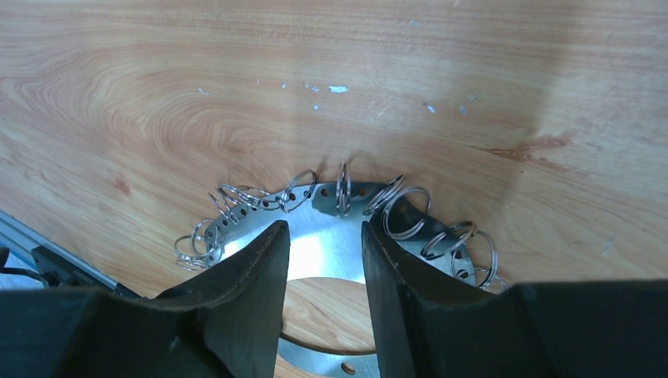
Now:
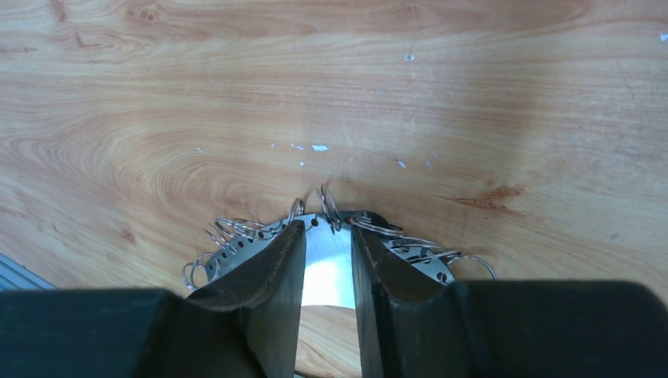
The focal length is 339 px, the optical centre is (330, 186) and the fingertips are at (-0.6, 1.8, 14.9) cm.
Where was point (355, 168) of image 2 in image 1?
[377, 113]
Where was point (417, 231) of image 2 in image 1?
[441, 186]
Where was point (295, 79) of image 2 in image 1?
[314, 8]
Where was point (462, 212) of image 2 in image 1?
[495, 164]
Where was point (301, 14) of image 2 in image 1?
out of view
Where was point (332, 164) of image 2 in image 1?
[351, 108]
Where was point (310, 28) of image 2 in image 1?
out of view
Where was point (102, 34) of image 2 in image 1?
out of view
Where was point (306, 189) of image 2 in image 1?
[319, 136]
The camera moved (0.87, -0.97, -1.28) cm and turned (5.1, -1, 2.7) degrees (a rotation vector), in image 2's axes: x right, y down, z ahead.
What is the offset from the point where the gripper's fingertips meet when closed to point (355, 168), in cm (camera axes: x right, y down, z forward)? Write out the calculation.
Same point in image 1: (377, 113)
Lens distortion: small
Without the rotation = (377, 113) rotated by (-5.1, 1, -2.7) degrees = (380, 142)
Shift in y = 142 - 168 = -26 px
Pixels from centre = 142 - 186 = -44 px
Depth = (focal length * move down - pixels from centre * move ahead) / shift = (339 * (-0.97) - (-44) * (-1.28)) / (-26) = (-328.83 - 56.32) / (-26) = -385.15 / (-26) = 14.8 cm
Right of the camera = (x - centre x) * depth / focal length = (355 - 330) * 14.8 / 339 = 1.1 cm
Down from the camera = (y - centre y) * depth / focal length = (168 - 186) * 14.8 / 339 = -0.8 cm
Offset = (right, down, depth) - fingertips = (1.1, -0.8, 14.8) - (-0.6, 1.8, 14.9) = (1.7, -2.6, -0.1) cm
Is that point where the fingertips would close? no
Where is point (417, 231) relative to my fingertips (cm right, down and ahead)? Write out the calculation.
Same point in image 1: (441, 186)
Lens distortion: small
Without the rotation = (441, 186) rotated by (-5.1, 1, -2.7) degrees = (449, 211)
Shift in x = 449 - 417 = 32 px
Pixels from centre = 449 - 330 = 119 px
Depth = (focal length * move right - pixels from centre * move ahead) / shift = (339 * 0.87 - 119 * (-1.28)) / 32 = (294.93 - (-152.32)) / 32 = 447.25 / 32 = 14.0 cm
Right of the camera = (x - centre x) * depth / focal length = (417 - 330) * 14.0 / 339 = 3.6 cm
Down from the camera = (y - centre y) * depth / focal length = (231 - 186) * 14.0 / 339 = 1.9 cm
Offset = (right, down, depth) - fingertips = (3.6, 1.9, 14.0) - (-0.6, 1.8, 14.9) = (4.2, 0.1, -0.9) cm
Is that point where the fingertips would close? maybe
